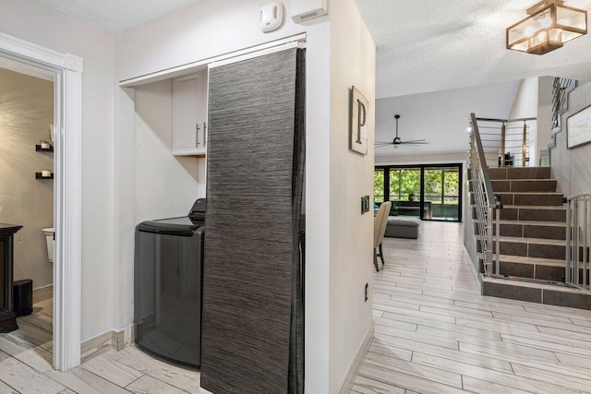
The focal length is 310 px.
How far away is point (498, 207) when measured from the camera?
10.9 feet

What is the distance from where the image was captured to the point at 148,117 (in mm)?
2459

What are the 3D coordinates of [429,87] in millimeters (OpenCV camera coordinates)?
(1502, -1228, 3449)

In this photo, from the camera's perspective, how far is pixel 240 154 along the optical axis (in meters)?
1.69

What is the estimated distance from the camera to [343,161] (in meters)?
1.72

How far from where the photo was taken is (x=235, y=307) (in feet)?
5.61

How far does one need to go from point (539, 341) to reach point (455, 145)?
8.34 m

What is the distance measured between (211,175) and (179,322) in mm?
1035

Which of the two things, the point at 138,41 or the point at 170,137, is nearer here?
the point at 138,41

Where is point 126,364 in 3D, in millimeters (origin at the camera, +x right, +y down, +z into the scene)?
(-1150, 1147, 2105)

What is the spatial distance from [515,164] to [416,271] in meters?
4.75

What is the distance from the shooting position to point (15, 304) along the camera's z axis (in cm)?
284

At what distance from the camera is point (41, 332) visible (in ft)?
8.41

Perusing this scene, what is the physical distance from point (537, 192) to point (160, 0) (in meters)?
5.40

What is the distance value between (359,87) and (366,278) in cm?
137

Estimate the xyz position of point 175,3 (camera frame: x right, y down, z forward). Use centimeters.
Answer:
(-75, -121, 193)

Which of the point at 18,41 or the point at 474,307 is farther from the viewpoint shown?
the point at 474,307

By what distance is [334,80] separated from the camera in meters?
1.54

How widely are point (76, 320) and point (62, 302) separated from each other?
6.1 inches

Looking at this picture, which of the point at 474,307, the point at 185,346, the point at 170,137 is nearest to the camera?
the point at 185,346

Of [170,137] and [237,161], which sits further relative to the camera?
[170,137]

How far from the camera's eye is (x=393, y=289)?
361 centimetres

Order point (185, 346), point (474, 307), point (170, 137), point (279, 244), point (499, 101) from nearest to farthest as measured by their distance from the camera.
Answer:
1. point (279, 244)
2. point (185, 346)
3. point (170, 137)
4. point (474, 307)
5. point (499, 101)
